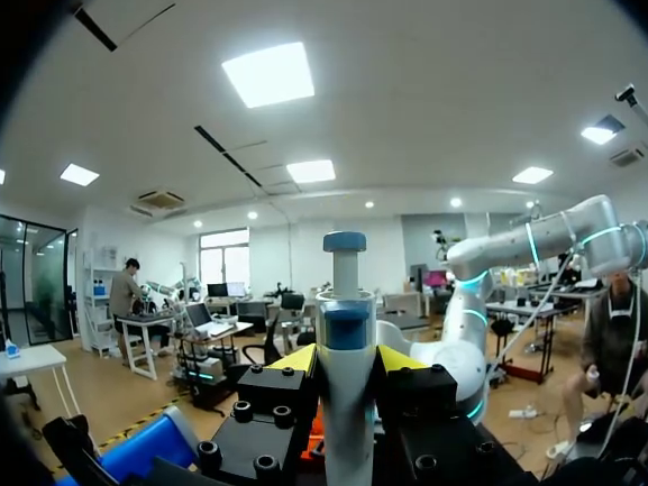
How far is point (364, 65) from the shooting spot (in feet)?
4.62

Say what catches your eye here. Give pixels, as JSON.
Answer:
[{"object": "pipette", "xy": [345, 313]}]

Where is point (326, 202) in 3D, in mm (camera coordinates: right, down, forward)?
(37, -750, 4392)

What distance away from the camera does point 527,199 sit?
3.91 metres

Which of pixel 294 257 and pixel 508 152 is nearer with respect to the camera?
pixel 508 152

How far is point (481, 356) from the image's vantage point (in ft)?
0.79

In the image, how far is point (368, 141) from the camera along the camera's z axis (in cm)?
254.3

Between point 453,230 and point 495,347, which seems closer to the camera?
point 495,347

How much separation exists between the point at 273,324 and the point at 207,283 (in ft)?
15.10

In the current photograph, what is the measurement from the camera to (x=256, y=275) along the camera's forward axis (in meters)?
5.28

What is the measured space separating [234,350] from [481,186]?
4.75 m

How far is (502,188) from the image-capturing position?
3.60 meters

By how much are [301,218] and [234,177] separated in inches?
90.88

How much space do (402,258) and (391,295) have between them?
0.93 metres

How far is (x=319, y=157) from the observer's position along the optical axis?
2872 millimetres

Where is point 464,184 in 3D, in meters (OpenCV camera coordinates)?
(2.506, -1.102, 3.693)

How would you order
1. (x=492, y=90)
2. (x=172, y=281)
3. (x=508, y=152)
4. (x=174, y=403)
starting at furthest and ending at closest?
(x=172, y=281) → (x=508, y=152) → (x=174, y=403) → (x=492, y=90)

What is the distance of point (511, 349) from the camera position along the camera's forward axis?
2.26 m
